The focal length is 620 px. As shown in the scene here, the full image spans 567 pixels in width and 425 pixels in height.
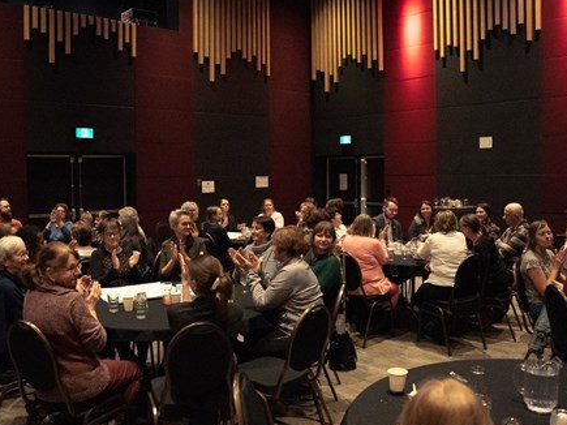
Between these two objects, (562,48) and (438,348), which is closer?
(438,348)

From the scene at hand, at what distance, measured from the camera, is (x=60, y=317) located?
3.33 m

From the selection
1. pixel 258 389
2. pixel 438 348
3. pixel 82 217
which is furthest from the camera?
pixel 82 217

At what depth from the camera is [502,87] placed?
999 cm

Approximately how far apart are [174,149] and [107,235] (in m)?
5.75

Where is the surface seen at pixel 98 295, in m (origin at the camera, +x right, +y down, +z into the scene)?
(-1.22, 0.55, 4.10)

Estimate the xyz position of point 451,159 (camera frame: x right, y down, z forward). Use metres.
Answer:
(2.87, -0.90, 10.74)

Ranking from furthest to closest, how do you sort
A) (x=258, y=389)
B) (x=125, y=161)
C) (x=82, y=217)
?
(x=125, y=161) > (x=82, y=217) > (x=258, y=389)

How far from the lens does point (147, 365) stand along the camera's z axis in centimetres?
536

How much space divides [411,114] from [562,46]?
2.76 m

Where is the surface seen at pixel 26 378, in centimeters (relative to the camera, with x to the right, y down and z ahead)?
(-140, 91, 338)

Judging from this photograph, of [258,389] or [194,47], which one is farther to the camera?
[194,47]

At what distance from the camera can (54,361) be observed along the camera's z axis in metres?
3.22

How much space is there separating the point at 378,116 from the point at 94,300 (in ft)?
28.6

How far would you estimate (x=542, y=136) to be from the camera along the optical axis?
9.60 meters

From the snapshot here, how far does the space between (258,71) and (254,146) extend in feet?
4.79

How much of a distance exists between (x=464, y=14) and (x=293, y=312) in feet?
25.5

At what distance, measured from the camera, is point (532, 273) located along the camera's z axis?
5.21m

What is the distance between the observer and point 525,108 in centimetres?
976

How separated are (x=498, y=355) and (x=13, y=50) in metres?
7.93

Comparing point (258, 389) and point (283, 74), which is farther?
point (283, 74)

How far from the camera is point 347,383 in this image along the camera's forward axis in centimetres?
525

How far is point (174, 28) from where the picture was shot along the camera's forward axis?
1119cm
